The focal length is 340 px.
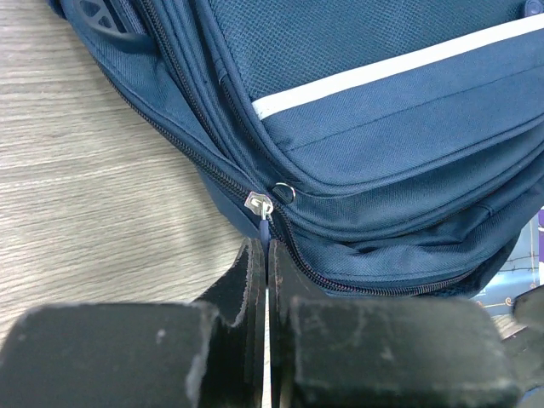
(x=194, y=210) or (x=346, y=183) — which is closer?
(x=346, y=183)

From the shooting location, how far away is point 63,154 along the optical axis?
0.625 feet

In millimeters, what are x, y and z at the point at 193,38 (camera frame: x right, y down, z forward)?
(-39, -82, 165)

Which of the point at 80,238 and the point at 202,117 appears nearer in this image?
the point at 202,117

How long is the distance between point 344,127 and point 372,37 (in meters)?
0.061

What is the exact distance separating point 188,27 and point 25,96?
4.02 inches

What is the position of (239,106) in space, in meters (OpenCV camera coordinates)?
(-0.016, -0.048, 0.164)

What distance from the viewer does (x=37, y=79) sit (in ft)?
0.615

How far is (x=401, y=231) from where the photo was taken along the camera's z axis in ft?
0.628

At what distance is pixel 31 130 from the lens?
0.607ft

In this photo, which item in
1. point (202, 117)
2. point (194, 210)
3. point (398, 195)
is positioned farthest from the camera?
point (194, 210)

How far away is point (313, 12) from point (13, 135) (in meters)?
0.179

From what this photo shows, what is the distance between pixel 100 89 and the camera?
0.655ft

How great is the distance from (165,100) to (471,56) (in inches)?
7.39

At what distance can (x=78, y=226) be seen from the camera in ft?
0.630

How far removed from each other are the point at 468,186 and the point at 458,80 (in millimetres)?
66

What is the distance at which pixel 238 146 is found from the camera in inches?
6.72

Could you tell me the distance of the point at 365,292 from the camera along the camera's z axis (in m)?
0.179

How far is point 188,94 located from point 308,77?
6.5 centimetres

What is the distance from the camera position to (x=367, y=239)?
190 millimetres

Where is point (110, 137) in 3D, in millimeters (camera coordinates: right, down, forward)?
(-97, -40, 200)

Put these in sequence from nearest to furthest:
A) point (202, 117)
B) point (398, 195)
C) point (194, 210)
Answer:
point (202, 117) → point (398, 195) → point (194, 210)

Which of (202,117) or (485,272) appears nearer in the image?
(202,117)
